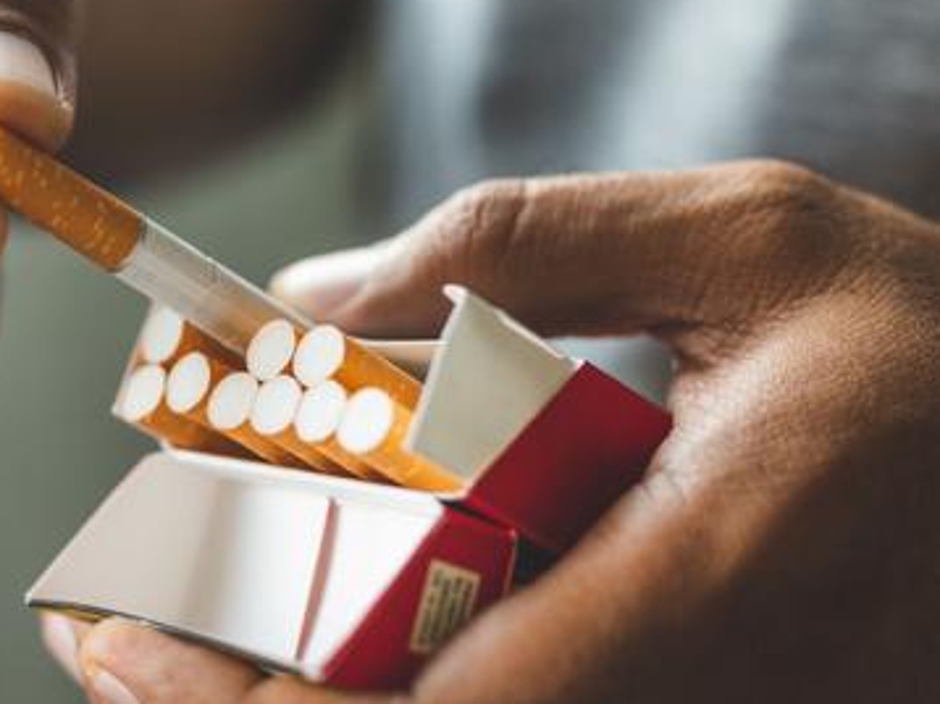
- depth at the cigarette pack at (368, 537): 27 cm
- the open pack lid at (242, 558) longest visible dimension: 6 cm
